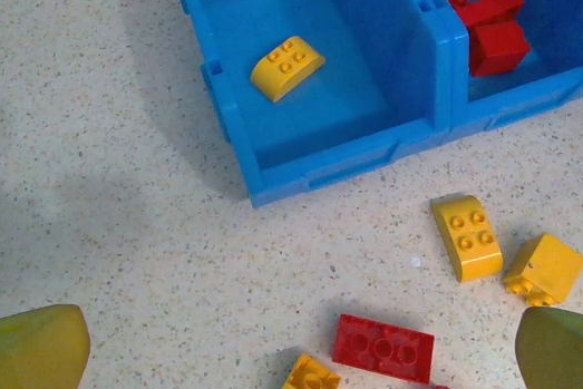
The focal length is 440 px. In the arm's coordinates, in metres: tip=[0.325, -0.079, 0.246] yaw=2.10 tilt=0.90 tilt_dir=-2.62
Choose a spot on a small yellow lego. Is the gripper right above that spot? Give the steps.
Small yellow lego: pixel (291, 62)
Spot straight below the gripper: (297, 356)
Offset right in the image ≈ -0.008 m
Offset up in the image ≈ 0.233 m
Image right, in the arm's axes = (cos(yaw), sin(yaw)) = (cos(2.10), sin(2.10)) = (-0.505, 0.863)
Image up, in the arm's axes = (-sin(yaw), cos(yaw)) = (-0.863, -0.505)
Move = offset right × image right + offset up × image up = -0.008 × (-0.505, 0.863) + 0.233 × (-0.863, -0.505) = (-0.197, -0.125) m
Goal = tip + move = (0.325, -0.079) + (-0.197, -0.125) = (0.128, -0.204) m
Length of the move = √((-0.197)² + (-0.125)²) = 0.233 m
Lined up (within 0.02 m)? 0.233 ≥ 0.02, so no
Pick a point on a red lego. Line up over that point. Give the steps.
Red lego: pixel (368, 344)
Spot straight below the gripper: (297, 356)
Offset right in the image ≈ 0.047 m
Offset up in the image ≈ 0.007 m
Image right, in the arm's axes = (cos(yaw), sin(yaw)) = (cos(2.10), sin(2.10)) = (-0.505, 0.863)
Image up, in the arm's axes = (-sin(yaw), cos(yaw)) = (-0.863, -0.505)
Move = offset right × image right + offset up × image up = 0.047 × (-0.505, 0.863) + 0.007 × (-0.863, -0.505) = (-0.030, 0.037) m
Goal = tip + move = (0.325, -0.079) + (-0.030, 0.037) = (0.295, -0.042) m
Length of the move = √((-0.030)² + 0.037²) = 0.048 m
Lined up before the move (within 0.02 m)? 0.048 ≥ 0.02, so no
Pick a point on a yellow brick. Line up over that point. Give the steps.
Yellow brick: pixel (465, 227)
Spot straight below the gripper: (297, 356)
Offset right in the image ≈ 0.124 m
Offset up in the image ≈ 0.089 m
Image right, in the arm's axes = (cos(yaw), sin(yaw)) = (cos(2.10), sin(2.10)) = (-0.505, 0.863)
Image up, in the arm's axes = (-sin(yaw), cos(yaw)) = (-0.863, -0.505)
Move = offset right × image right + offset up × image up = 0.124 × (-0.505, 0.863) + 0.089 × (-0.863, -0.505) = (-0.139, 0.062) m
Goal = tip + move = (0.325, -0.079) + (-0.139, 0.062) = (0.186, -0.017) m
Length of the move = √((-0.139)² + 0.062²) = 0.152 m
Lined up before the move (within 0.02 m)? 0.152 ≥ 0.02, so no
